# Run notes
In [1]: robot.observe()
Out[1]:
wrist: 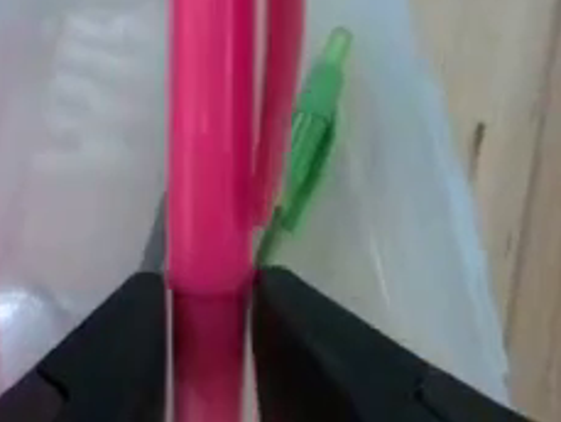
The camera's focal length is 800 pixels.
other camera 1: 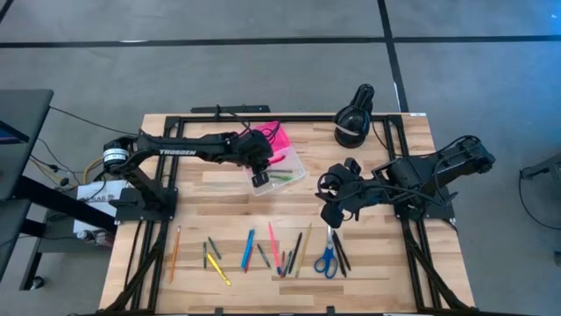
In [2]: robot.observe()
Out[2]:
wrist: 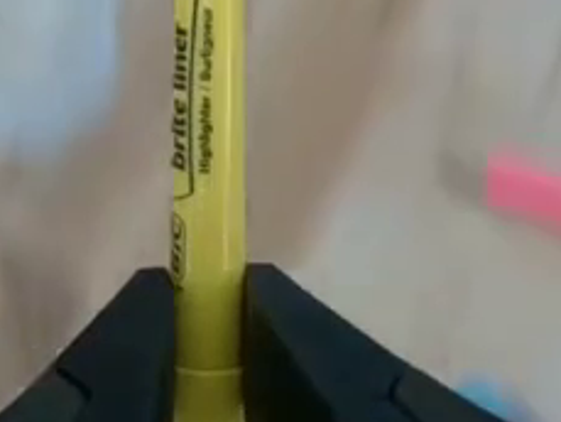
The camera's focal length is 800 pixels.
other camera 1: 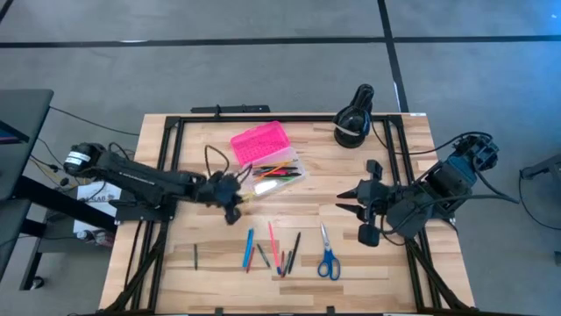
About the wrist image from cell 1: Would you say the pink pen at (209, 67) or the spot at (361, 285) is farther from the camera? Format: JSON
{"answer": "spot at (361, 285)"}
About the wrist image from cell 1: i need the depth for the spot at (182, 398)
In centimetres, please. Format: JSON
{"answer_cm": 10.2}
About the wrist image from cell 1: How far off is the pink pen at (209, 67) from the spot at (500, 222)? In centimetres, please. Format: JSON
{"answer_cm": 15.6}
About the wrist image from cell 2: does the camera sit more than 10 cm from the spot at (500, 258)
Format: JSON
{"answer": true}
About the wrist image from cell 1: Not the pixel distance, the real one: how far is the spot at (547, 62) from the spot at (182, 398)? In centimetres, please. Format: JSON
{"answer_cm": 18.3}
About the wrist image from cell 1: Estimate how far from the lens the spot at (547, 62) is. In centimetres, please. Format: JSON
{"answer_cm": 24.7}
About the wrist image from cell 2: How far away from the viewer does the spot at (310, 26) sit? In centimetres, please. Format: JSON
{"answer_cm": 22.9}
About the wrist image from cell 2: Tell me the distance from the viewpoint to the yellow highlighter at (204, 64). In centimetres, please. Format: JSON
{"answer_cm": 9.5}
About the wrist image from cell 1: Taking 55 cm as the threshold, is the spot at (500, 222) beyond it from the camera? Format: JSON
{"answer": false}
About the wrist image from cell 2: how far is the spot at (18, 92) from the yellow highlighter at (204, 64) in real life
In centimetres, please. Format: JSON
{"answer_cm": 11.5}
